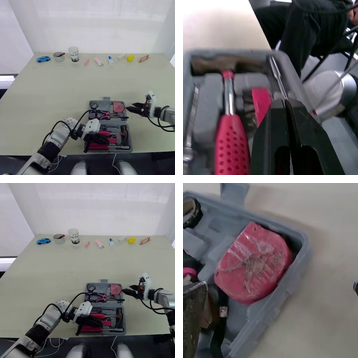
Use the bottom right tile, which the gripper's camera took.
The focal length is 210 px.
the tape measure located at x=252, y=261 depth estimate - 154 millimeters
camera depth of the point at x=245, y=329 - 135 millimeters
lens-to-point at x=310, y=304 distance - 138 millimeters
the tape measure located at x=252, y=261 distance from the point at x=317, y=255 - 47 millimeters
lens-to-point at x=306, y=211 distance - 172 millimeters
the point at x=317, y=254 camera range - 151 millimeters
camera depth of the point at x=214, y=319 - 153 millimeters
